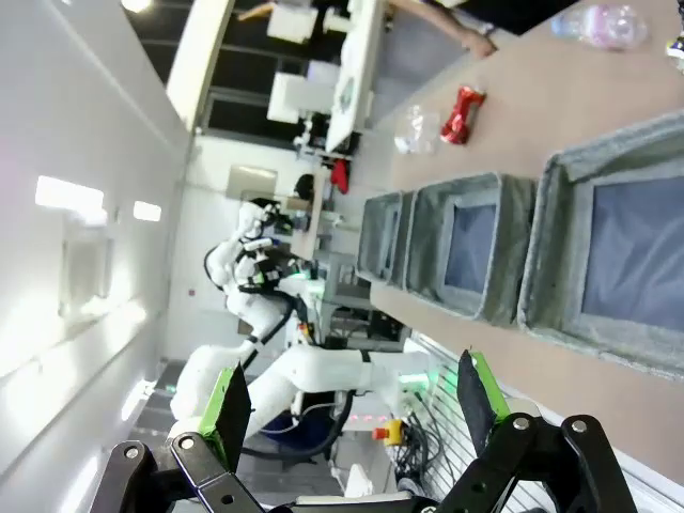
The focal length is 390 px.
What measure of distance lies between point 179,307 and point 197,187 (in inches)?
77.37

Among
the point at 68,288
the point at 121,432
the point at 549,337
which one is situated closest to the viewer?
the point at 549,337

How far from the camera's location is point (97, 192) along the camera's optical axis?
296.0cm

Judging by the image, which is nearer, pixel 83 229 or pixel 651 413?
pixel 651 413

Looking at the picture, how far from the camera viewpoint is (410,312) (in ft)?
3.012

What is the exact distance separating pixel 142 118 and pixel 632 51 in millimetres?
4532

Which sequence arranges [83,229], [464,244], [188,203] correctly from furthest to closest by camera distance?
[188,203], [83,229], [464,244]

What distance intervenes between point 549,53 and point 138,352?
17.310 ft

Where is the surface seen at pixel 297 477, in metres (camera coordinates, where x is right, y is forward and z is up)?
(-0.467, 3.896, -2.309)

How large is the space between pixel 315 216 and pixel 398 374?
175.3 centimetres

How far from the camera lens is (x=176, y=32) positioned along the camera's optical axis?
4244mm

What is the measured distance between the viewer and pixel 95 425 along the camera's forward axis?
3014mm

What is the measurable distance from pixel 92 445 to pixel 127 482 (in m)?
3.933

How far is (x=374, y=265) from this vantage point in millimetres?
1131

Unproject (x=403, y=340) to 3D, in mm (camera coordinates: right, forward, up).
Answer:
(451, 2726, -511)

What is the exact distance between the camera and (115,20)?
2.461 metres

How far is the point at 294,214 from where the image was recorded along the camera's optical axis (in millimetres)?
3012

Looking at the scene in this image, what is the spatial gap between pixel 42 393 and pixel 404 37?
4.463m

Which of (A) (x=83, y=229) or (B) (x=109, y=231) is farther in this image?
(B) (x=109, y=231)

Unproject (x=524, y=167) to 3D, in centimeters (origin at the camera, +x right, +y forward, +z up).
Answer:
(29.5, 56.5, 16.2)

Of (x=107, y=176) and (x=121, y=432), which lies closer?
(x=107, y=176)

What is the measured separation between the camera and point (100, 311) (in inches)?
127.83

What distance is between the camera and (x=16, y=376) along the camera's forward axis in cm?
170.6
